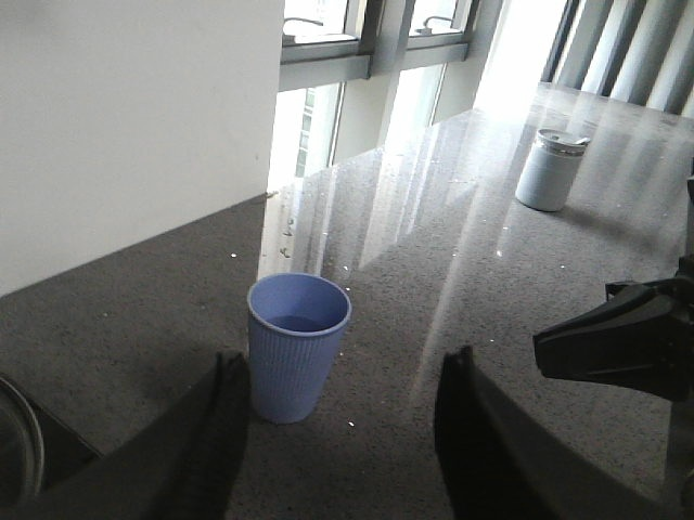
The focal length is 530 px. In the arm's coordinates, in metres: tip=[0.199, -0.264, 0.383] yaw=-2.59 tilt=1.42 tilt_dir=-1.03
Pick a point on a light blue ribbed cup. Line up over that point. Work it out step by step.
Light blue ribbed cup: pixel (294, 348)
Where the gripper would land: below the picture
Gap right in the picture ≈ -0.018 m
Gap up in the picture ≈ 0.217 m
Picture right, in the arm's axes = (cos(yaw), sin(yaw)) = (cos(-2.59), sin(-2.59)) = (-0.852, -0.524)
Picture up, in the arm's axes = (-sin(yaw), cos(yaw)) = (0.524, -0.852)
Move = gap right × picture right + gap up × picture up = -0.018 × (-0.852, -0.524) + 0.217 × (0.524, -0.852) = (0.129, -0.175) m
Goal = tip + move = (0.199, -0.264) + (0.129, -0.175) = (0.328, -0.439) m
Length of the move = √(0.129² + (-0.175)²) = 0.217 m
Lined up before the move (within 0.02 m)? 0.217 ≥ 0.02, so no
